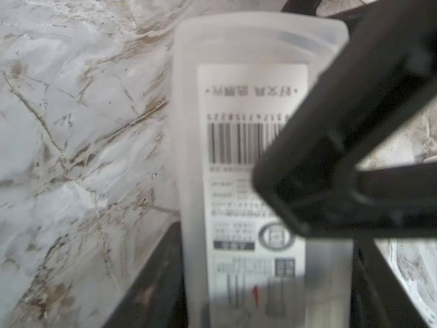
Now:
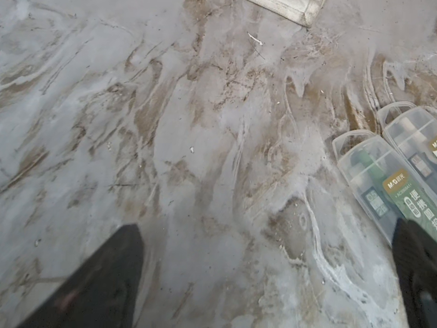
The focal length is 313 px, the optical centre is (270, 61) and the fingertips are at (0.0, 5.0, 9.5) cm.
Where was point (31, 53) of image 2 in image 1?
[161, 11]
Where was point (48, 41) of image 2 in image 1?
[175, 4]
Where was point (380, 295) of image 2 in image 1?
out of view
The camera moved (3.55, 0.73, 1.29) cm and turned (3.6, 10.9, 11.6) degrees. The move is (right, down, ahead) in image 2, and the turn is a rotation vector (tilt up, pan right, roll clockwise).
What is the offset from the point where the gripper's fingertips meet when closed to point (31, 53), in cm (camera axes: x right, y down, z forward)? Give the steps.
Same point in image 1: (161, 11)
Lens distortion: small
With the camera's turn undone = (161, 11) rotated by (-3.6, -10.9, -11.6) degrees = (83, 58)
Parallax in x = 83 − 31 = 52 px
Pixels from centre = 83 − 270 = -187 px
Depth = (focal length × move right − pixels from centre × move ahead) / parallax = (313 × 3.55 − (-187) × 1.29) / 52 = (1111.15 − (-241.23)) / 52 = 1352.38 / 52 = 26.0 cm
Right of the camera = (x − centre x) × depth / focal length = (31 − 270) × 26.0 / 313 = -19.9 cm
Down from the camera = (y − centre y) × depth / focal length = (53 − 61) × 26.0 / 313 = -0.7 cm
Offset = (right, down, depth) − fingertips = (-19.9, -0.7, 26.0) − (0.0, 5.0, 9.5) = (-19.9, -5.7, 16.5) cm
Between the fingers? no
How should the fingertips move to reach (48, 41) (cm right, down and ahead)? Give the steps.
Same point in image 1: (175, 4)
Lens distortion: small
With the camera's turn undone = (175, 4) rotated by (-3.6, -10.9, -11.6) degrees = (98, 48)
Parallax in x = 98 − 48 = 50 px
Pixels from centre = 98 − 270 = -172 px
Depth = (focal length × move right − pixels from centre × move ahead) / parallax = (313 × 3.55 − (-172) × 1.29) / 50 = (1111.15 − (-221.88)) / 50 = 1333.03 / 50 = 26.7 cm
Right of the camera = (x − centre x) × depth / focal length = (48 − 270) × 26.7 / 313 = -18.9 cm
Down from the camera = (y − centre y) × depth / focal length = (41 − 61) × 26.7 / 313 = -1.7 cm
Offset = (right, down, depth) − fingertips = (-18.9, -1.7, 26.7) − (0.0, 5.0, 9.5) = (-18.9, -6.7, 17.2) cm
Between the fingers? no
